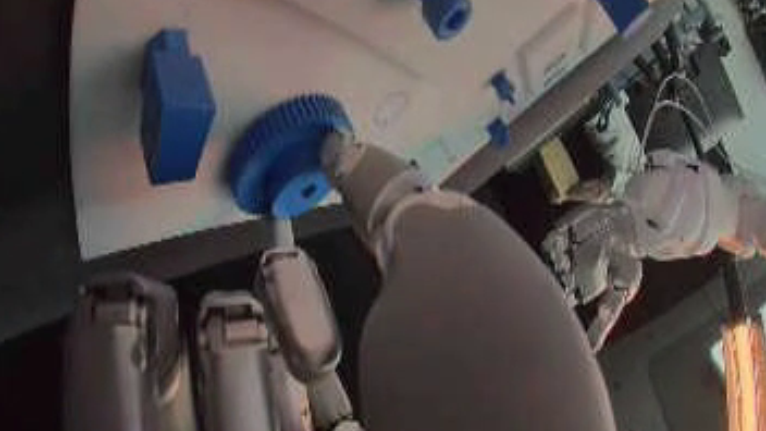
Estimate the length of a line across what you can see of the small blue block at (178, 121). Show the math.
Real size: about 3.0 cm
Endpoints: (178, 29), (178, 181)
Size in pixels = 181 - 29 = 152 px
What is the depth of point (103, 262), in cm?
11.3
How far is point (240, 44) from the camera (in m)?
0.071
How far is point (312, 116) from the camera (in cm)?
10.4
